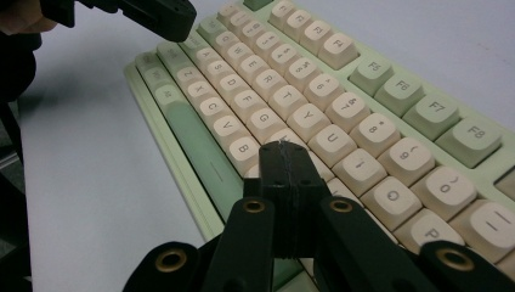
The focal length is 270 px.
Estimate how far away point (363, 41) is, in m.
0.212
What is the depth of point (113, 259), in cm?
14.4
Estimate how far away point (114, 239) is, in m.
0.151
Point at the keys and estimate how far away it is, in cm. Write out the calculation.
Position in the image: (292, 73)
Edges: (291, 83), (313, 62)
Apparent size = sqrt((313 - 291)^2 + (83 - 62)^2) = 30 px
Actual size: about 1.8 cm
Distance = focal length * actual size / apparent size = 270 * 1.8 / 30 = 16.2 cm
